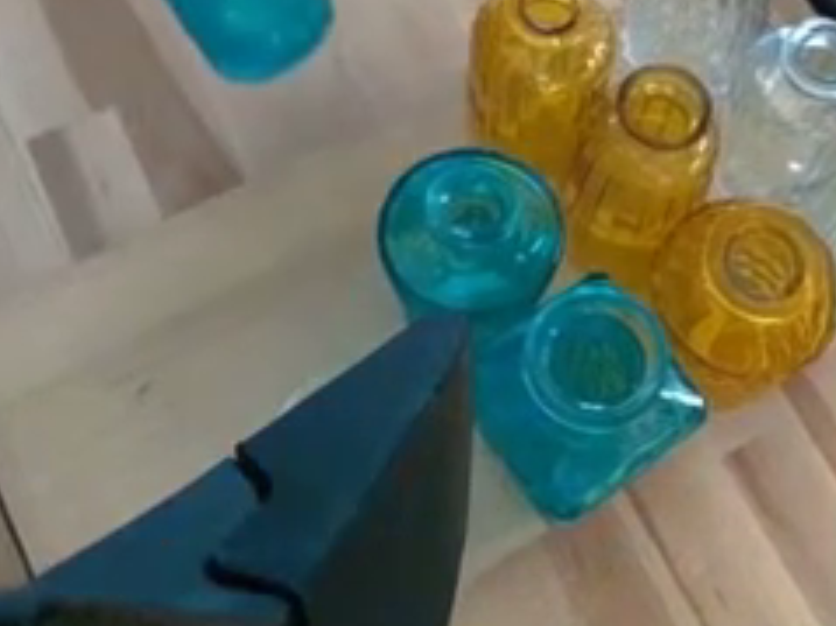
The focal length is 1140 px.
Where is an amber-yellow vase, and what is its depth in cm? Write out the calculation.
Position in the image: (743, 288)
Edges: (706, 207), (789, 373)
Size in the image = √((789 - 706)² + (373 - 207)²) = 186 px
Physical size ≈ 6.7 cm
Depth = focal length · physical size / size in the image = 1140 · 6.7 / 186 = 41.1 cm
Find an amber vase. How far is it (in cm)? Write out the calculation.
Position in the image: (634, 190)
Edges: (577, 150), (705, 197)
Size in the image = √((705 - 577)² + (197 - 150)²) = 136 px
Physical size ≈ 5.3 cm
Depth = focal length · physical size / size in the image = 1140 · 5.3 / 136 = 44.4 cm
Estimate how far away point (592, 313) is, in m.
0.36
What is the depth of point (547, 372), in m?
0.36
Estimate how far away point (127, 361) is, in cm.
46.7
